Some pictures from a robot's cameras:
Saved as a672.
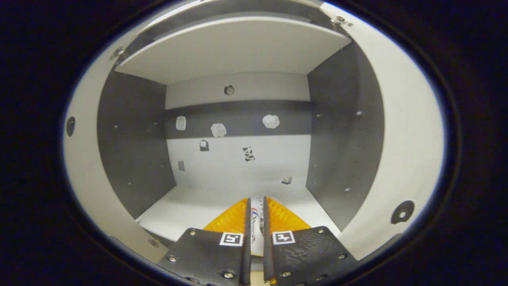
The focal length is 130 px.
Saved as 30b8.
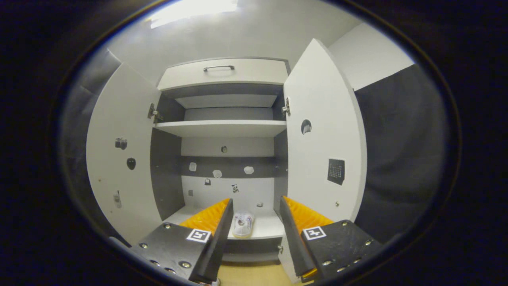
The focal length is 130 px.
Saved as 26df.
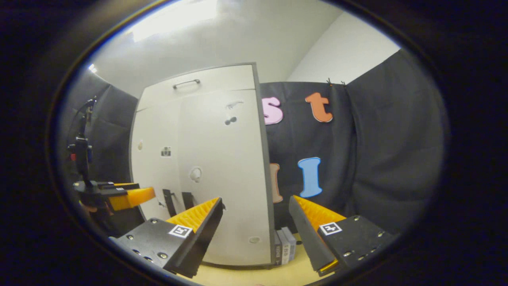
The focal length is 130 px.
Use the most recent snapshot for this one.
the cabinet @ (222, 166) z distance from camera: 320 millimeters
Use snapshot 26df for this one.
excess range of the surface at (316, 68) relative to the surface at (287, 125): 502 millimeters
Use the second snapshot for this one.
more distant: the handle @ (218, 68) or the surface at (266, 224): the surface at (266, 224)
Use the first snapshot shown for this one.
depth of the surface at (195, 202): 311 millimeters
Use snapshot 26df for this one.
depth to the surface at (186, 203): 287 millimeters
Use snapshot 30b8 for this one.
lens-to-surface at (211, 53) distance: 1085 millimeters
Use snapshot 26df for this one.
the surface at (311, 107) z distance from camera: 817 millimeters
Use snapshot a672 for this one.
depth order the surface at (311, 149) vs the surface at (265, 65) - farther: the surface at (311, 149)
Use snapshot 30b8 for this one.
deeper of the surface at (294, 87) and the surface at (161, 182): the surface at (161, 182)
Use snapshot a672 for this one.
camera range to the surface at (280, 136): 365 millimeters
